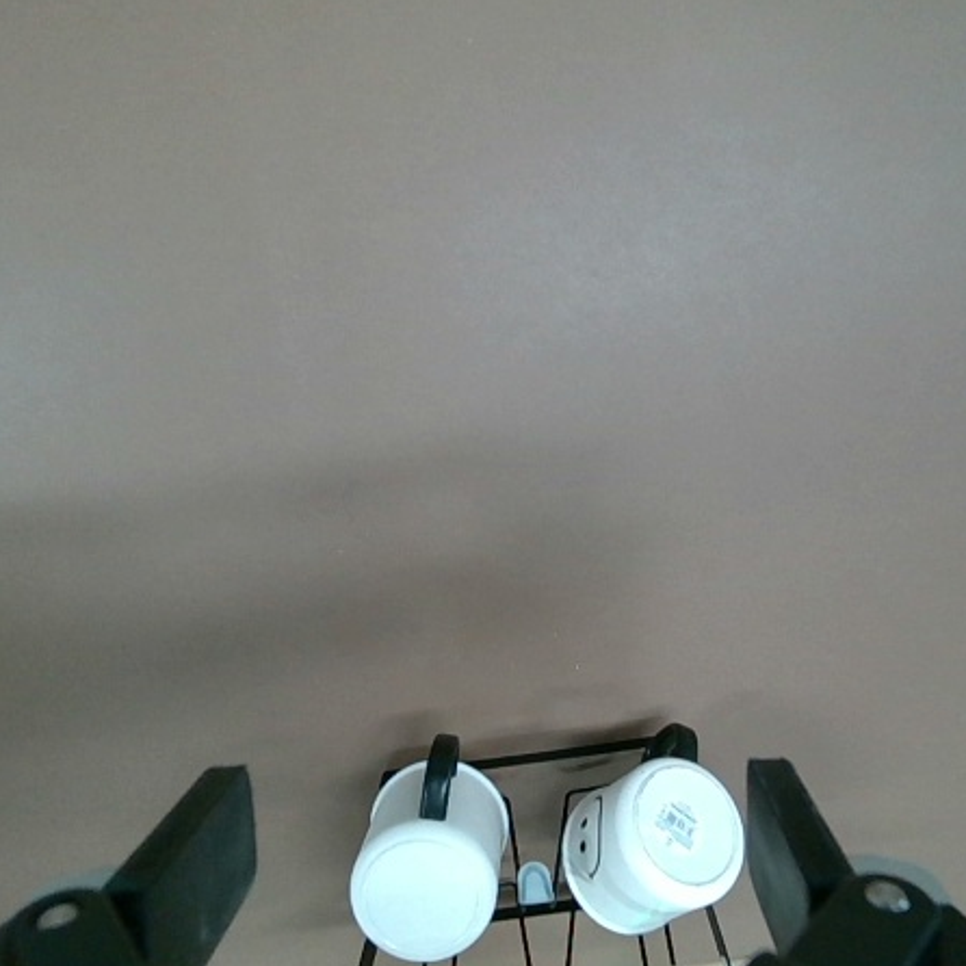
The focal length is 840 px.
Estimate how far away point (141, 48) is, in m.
0.548
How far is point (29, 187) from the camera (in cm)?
56.0
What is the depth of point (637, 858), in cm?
48.4
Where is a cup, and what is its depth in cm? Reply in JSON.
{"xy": [425, 880], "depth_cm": 48.0}
